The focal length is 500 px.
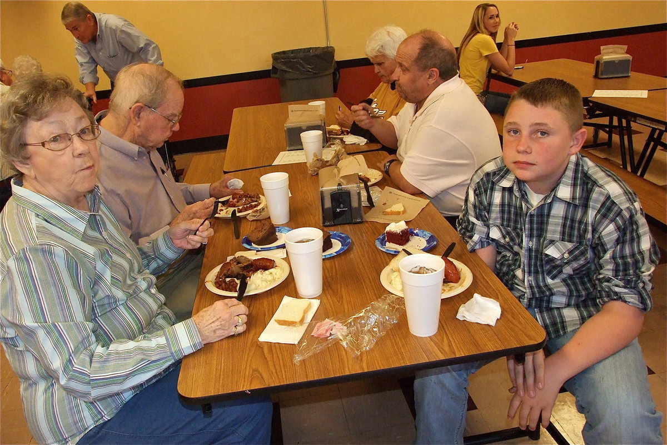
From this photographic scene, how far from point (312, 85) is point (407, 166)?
4.01 m

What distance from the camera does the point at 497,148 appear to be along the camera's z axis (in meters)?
2.32

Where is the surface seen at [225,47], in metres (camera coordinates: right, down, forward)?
(-1.36, -2.20, 6.22)

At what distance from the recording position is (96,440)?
1356 mm

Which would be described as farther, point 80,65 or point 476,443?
point 80,65

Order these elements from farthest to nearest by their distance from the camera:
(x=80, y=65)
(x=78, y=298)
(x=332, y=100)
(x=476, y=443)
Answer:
(x=80, y=65) → (x=332, y=100) → (x=476, y=443) → (x=78, y=298)

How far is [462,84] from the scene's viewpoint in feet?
7.80

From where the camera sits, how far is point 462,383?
162cm

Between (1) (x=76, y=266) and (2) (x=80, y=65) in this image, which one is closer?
(1) (x=76, y=266)

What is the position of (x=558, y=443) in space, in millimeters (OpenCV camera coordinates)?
(804, 790, 1770)

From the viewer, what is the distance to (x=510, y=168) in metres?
1.58

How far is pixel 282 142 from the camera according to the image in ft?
10.7

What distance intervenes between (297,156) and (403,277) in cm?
182

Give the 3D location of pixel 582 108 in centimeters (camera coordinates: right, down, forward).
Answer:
(78, -36, 156)

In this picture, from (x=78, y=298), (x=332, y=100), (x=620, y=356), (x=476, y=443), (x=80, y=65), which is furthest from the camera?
(x=80, y=65)

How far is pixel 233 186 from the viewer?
96.7 inches

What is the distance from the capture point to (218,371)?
3.85ft

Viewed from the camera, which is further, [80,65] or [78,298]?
[80,65]

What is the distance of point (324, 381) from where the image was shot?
1115 mm

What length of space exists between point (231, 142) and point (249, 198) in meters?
1.24

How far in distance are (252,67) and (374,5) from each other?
174 cm

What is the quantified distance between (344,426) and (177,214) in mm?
1242

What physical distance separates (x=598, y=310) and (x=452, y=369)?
503mm
